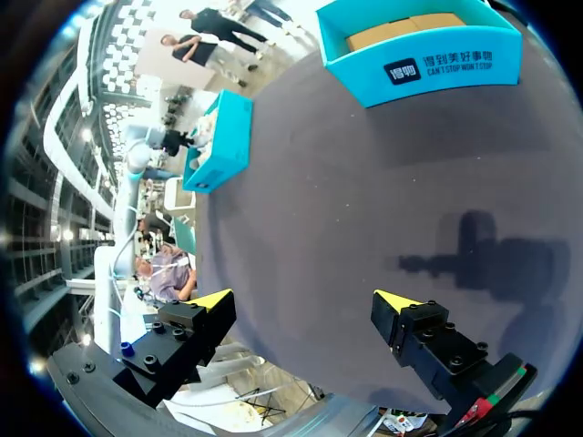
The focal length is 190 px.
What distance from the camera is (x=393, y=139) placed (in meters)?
0.294

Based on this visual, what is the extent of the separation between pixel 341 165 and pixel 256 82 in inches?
113.18

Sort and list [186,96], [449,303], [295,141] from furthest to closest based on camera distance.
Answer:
[186,96], [295,141], [449,303]

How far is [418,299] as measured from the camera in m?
0.255

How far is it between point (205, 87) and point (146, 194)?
5.052m

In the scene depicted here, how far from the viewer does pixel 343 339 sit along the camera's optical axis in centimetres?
34.0

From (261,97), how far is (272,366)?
2.315 metres

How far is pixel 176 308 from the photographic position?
6.5 cm

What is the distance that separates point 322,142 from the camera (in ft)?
1.308

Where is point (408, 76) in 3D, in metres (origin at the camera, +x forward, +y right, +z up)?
(0.212, 0.174, 0.247)

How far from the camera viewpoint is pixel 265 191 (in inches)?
20.62

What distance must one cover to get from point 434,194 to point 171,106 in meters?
7.598

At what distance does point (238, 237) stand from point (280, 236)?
0.213 m

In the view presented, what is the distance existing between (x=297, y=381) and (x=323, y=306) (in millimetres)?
1747

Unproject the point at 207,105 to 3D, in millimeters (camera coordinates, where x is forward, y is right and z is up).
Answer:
(3642, -2403, 2947)

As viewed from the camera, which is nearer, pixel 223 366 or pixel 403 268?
pixel 403 268

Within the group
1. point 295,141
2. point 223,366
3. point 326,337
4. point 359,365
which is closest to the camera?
point 359,365

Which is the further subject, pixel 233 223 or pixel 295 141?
pixel 233 223

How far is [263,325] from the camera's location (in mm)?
512

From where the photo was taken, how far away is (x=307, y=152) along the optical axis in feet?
1.401

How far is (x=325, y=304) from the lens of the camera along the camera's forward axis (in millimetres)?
375

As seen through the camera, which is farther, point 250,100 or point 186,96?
point 186,96

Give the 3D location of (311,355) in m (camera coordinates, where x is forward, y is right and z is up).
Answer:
(0.391, 0.017, -0.324)
